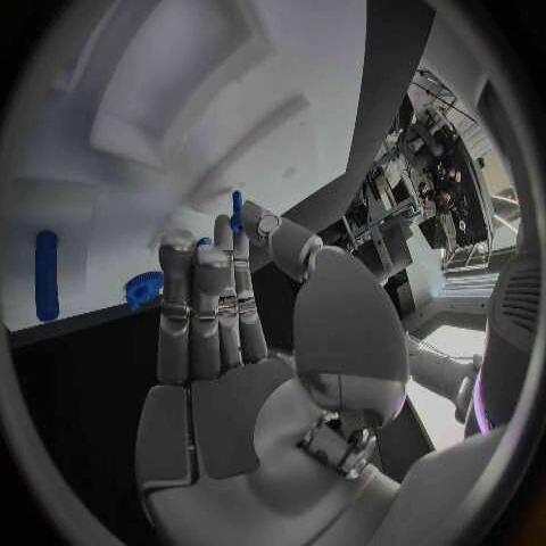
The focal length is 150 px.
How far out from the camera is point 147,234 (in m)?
0.114

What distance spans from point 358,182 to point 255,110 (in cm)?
30.0

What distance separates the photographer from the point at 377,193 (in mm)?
1010

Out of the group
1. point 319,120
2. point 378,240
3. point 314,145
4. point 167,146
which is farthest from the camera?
point 378,240

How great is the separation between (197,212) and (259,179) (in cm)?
6.4

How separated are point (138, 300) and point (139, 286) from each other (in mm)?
36

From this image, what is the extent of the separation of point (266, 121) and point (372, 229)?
1265 mm

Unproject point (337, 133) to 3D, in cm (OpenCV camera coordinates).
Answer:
(6.7, -10.8, 11.6)

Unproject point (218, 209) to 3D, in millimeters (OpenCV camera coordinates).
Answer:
(-50, -50, 145)

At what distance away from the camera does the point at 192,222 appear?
0.141m

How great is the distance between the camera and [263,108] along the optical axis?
72mm

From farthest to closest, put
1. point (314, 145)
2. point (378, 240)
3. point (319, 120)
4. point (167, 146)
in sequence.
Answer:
1. point (378, 240)
2. point (314, 145)
3. point (319, 120)
4. point (167, 146)

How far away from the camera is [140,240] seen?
11.3cm

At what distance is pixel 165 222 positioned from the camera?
0.381 feet

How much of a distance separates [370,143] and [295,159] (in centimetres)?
12.8

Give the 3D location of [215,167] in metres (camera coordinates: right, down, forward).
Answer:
(-0.039, -0.061, 0.097)

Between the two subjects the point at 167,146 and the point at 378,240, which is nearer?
the point at 167,146

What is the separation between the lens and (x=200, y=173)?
9.5 centimetres

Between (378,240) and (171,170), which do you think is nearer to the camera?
(171,170)

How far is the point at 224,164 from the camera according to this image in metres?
0.097

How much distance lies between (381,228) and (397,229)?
0.179 meters

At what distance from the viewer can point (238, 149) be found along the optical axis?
9.1cm
